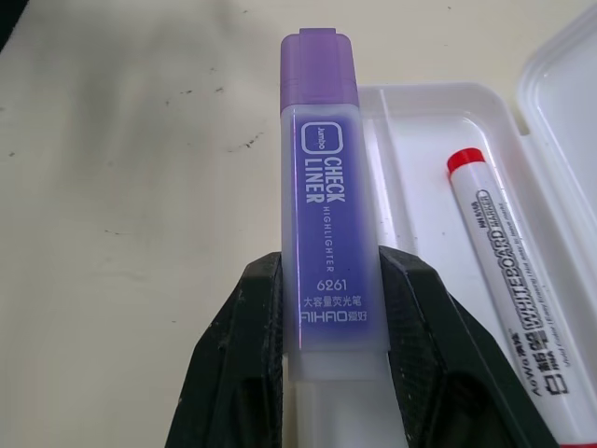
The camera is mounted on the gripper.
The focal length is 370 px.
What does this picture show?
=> A black gripper holds a purple highlighter above a pale surface, next to an open white case with a red-capped whiteboard marker in it.
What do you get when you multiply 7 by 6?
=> Seven times six is 42.
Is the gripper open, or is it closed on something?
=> Closed on a highlighter
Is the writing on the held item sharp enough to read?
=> Yes, it's clear and readable
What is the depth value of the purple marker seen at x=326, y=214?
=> 0.092 meters.
